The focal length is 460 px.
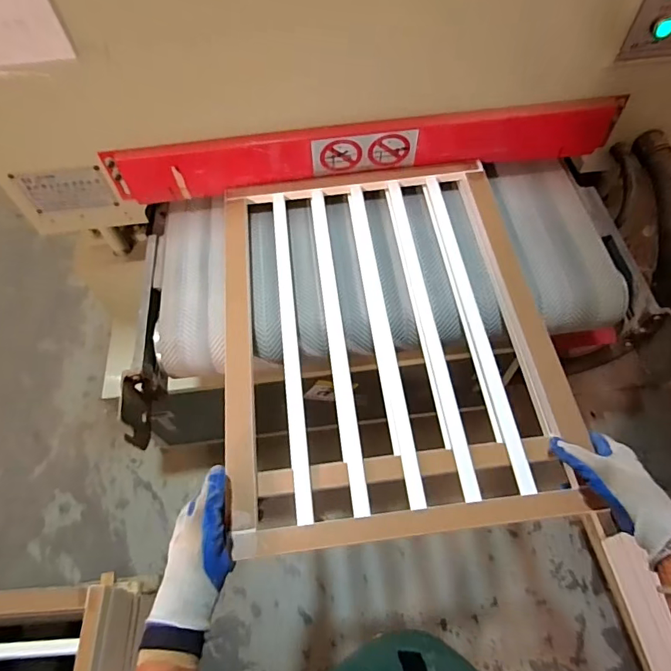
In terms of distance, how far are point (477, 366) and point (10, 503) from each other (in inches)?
69.10

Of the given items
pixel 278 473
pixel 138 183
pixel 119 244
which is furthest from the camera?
pixel 119 244

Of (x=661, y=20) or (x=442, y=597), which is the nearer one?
(x=661, y=20)

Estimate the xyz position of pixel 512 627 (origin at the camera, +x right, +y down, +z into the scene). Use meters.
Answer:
(0.511, 0.841, 1.329)

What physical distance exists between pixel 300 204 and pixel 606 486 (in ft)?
2.122

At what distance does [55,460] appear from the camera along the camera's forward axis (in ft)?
5.476

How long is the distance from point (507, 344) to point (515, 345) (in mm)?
22

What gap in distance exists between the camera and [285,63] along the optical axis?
0.715 metres

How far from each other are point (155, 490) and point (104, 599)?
2.205ft

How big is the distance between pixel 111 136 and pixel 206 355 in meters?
0.394

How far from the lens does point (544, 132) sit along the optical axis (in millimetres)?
826

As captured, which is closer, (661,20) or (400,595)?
(661,20)

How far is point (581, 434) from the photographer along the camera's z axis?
1.944ft

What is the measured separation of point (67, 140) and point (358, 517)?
75.1 cm

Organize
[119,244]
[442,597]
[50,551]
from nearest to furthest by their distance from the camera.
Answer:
[119,244]
[442,597]
[50,551]

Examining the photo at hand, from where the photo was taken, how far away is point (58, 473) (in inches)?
64.64

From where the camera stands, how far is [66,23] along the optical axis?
0.611 m

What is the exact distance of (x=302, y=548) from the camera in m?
0.542

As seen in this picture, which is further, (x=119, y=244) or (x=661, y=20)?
(x=119, y=244)

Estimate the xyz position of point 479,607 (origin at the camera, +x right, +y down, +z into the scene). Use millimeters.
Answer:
(421, 795, 1350)

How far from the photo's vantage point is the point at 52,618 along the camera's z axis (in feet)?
4.374

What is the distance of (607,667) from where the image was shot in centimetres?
127.0

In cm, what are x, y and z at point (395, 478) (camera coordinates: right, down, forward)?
(7.7, 18.4, 59.3)
